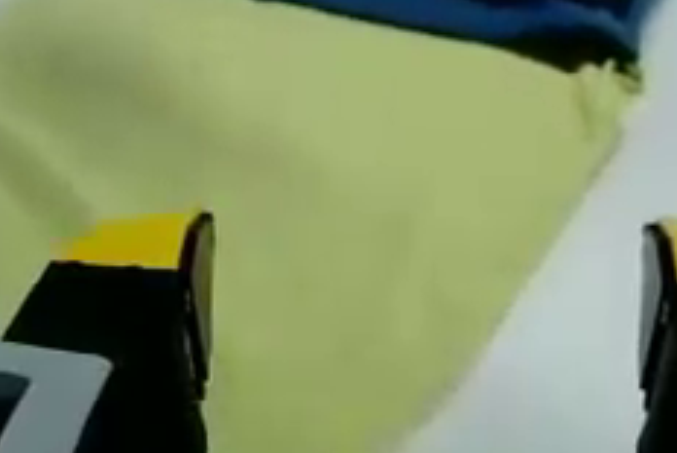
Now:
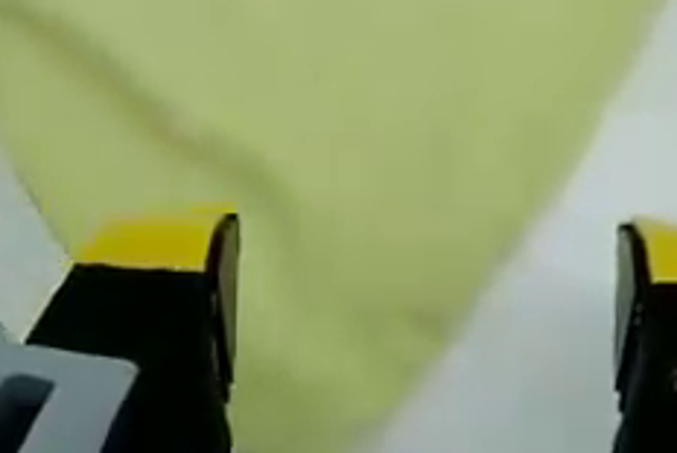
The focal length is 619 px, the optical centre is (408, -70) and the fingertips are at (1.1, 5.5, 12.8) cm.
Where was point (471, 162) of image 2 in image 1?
[391, 341]
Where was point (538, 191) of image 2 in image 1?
[453, 370]
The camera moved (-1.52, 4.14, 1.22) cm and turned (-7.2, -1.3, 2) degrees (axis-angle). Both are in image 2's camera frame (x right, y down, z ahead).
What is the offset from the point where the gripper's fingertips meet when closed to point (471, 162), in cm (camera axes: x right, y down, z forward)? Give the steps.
In image 1: (391, 341)
Lens distortion: too large to triangulate
Depth ≈ 15.7 cm
Right of the camera ≈ 1.7 cm
Down from the camera ≈ 6.2 cm
From the fingertips = (right, down, depth) − fingertips = (1.7, 6.2, 15.7) − (1.1, 5.5, 12.8) = (0.6, 0.7, 2.9) cm
If I closed now, would that point be between the fingertips? no
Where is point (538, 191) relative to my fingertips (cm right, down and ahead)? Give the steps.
In image 1: (453, 370)
Lens distortion: too large to triangulate
Depth ≈ 14.6 cm
Right of the camera ≈ 3.3 cm
Down from the camera ≈ 6.7 cm
From the fingertips = (right, down, depth) − fingertips = (3.3, 6.7, 14.6) − (1.1, 5.5, 12.8) = (2.2, 1.2, 1.8) cm
If I closed now, would that point be between the fingertips? no
